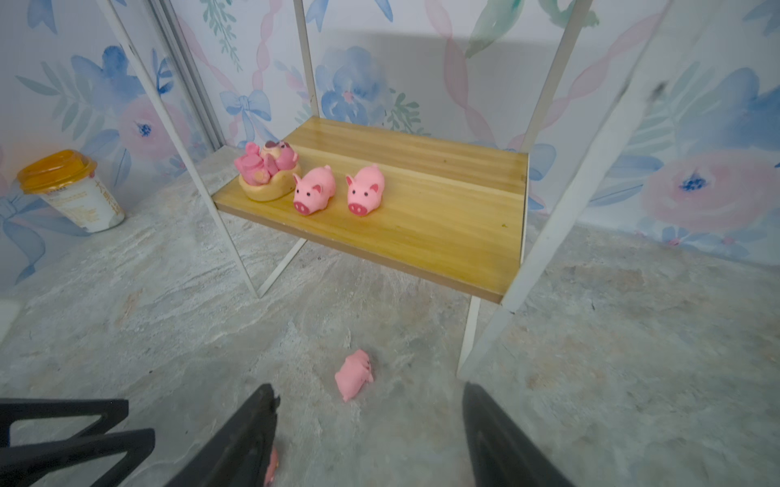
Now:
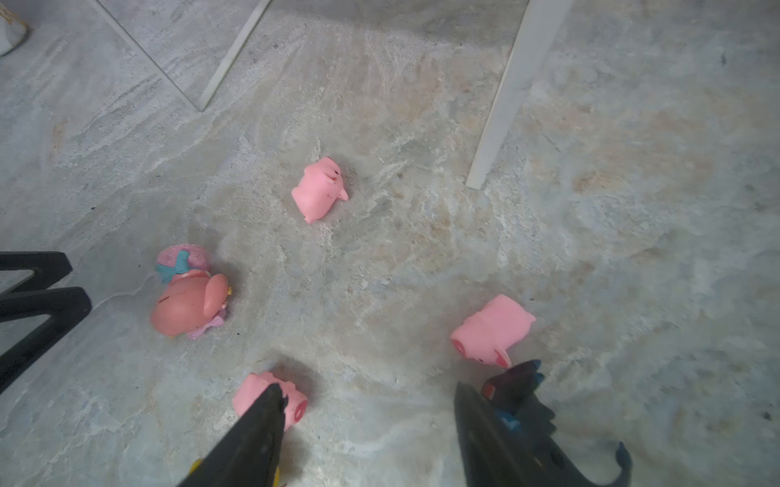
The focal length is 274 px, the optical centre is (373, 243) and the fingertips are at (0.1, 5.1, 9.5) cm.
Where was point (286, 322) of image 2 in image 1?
out of view
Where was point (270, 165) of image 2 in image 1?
[311, 347]
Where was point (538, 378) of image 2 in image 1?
out of view
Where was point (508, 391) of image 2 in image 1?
out of view
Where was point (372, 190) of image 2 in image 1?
[390, 375]
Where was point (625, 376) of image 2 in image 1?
out of view
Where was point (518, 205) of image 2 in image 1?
[493, 396]
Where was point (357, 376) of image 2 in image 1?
out of view
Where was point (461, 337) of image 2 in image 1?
out of view
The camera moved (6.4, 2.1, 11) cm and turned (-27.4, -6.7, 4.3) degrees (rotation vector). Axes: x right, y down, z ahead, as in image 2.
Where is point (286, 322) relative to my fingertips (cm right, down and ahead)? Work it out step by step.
Same point in image 1: out of view, so can't triangulate
Estimated depth ≈ 21.1 cm
Right of the camera ≈ -6.7 cm
Down from the camera ≈ 5.7 cm
Offset = (right, down, depth) - fingertips = (-6.7, 5.7, 21.1) - (0.1, 5.1, 9.5) = (-6.8, 0.6, 11.6) cm
Is that point where the fingertips would close? no
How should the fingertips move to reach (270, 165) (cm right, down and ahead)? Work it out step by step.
Same point in image 1: (311, 347)
Lens distortion: small
With the camera's turn undone = (311, 347) rotated by (27.4, 6.7, -4.3) degrees = (350, 213)
Parallax in x = 350 - 270 = 80 px
Pixels from centre = 350 - 373 = -23 px
Depth = (focal length · move right - pixels from centre · move ahead) / parallax = (274 · 6.4 - (-23) · 11) / 80 = (1753.6 - (-253)) / 80 = 2006.6 / 80 = 25.1 cm
Right of the camera ≈ -9.4 cm
Down from the camera ≈ -6.7 cm
Offset = (right, down, depth) - fingertips = (-9.4, -6.7, 25.1) - (0.1, 5.1, 9.5) = (-9.5, -11.8, 15.6) cm
Is that point where the fingertips would close? no
